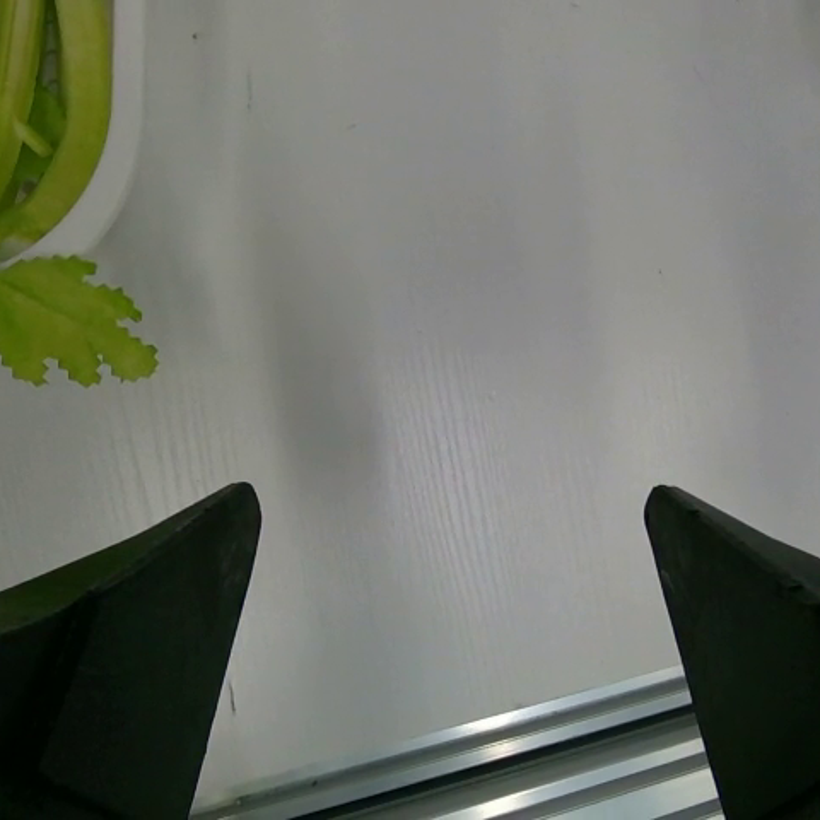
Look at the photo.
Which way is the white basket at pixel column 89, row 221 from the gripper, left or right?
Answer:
Left
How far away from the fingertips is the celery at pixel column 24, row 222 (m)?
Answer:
0.174 m
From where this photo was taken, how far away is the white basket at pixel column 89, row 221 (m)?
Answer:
0.207 m
